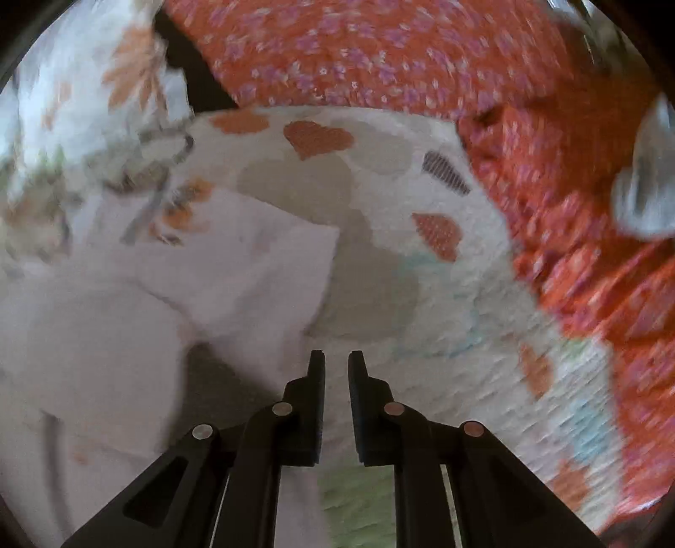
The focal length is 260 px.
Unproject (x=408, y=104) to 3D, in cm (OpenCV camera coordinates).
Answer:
(13.1, -32.5, 35.7)

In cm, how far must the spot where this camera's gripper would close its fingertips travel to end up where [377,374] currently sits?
4.9

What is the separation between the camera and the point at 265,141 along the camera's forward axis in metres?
0.249

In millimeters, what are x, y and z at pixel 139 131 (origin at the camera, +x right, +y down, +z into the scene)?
(-273, -223, 237)

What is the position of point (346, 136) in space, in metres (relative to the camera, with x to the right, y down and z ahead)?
(0.016, -0.184, 0.274)

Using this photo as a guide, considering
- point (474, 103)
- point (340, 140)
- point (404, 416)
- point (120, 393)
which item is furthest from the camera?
point (474, 103)

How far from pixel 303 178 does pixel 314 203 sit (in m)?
0.033

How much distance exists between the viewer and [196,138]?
241 mm

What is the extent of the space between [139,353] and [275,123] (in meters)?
0.292

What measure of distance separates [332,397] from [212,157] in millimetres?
253

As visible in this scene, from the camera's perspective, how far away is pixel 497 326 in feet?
0.650

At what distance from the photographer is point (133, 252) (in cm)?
16.0

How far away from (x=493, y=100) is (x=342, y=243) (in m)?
0.433

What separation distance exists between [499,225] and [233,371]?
1.025 ft

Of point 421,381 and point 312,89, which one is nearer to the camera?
point 421,381

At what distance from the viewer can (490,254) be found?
0.772ft

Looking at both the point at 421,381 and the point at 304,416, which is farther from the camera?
the point at 421,381

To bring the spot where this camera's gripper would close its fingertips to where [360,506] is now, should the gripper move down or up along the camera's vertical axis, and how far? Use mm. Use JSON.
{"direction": "down", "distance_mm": 95}

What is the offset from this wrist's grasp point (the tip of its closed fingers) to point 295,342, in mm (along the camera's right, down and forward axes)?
(-25, -4, 30)

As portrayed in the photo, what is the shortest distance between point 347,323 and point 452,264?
117 mm

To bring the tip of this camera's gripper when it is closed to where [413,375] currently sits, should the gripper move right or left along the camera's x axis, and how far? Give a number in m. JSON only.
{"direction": "right", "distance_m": 0.054}

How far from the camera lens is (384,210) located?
0.229 meters

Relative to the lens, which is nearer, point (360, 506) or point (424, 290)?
point (360, 506)

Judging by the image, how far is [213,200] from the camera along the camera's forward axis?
199mm

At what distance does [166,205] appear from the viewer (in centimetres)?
18.6

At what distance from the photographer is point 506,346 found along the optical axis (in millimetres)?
190

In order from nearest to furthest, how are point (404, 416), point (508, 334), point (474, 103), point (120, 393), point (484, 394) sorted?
1. point (404, 416)
2. point (120, 393)
3. point (484, 394)
4. point (508, 334)
5. point (474, 103)
